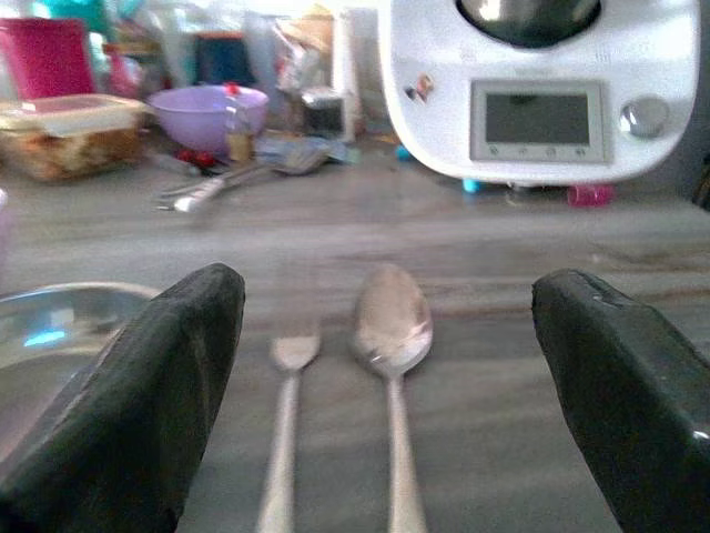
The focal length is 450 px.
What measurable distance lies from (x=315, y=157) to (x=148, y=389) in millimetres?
463

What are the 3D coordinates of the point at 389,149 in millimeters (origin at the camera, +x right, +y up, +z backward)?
(46, 138, -557)

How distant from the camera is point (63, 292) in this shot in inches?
8.60

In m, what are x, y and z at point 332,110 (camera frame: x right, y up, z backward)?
(-0.027, 0.191, -0.573)

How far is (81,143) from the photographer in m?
0.450

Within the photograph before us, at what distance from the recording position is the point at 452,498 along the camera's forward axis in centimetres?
15.0

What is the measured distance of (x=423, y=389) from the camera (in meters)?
0.196

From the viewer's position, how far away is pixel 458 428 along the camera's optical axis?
17.7 cm

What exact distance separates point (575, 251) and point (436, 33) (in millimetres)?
263

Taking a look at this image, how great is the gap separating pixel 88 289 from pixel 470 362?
18.9 cm

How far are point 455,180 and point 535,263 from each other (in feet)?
0.594

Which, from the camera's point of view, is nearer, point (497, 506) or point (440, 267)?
point (497, 506)

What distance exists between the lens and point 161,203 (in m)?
0.406

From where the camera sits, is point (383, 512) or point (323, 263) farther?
point (323, 263)

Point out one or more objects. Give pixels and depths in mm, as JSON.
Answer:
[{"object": "fork", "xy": [286, 422], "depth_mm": 178}]

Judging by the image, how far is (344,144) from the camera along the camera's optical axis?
559mm

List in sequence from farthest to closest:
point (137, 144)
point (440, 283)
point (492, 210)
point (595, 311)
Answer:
point (137, 144), point (492, 210), point (440, 283), point (595, 311)

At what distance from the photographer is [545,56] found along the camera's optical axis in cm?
42.2
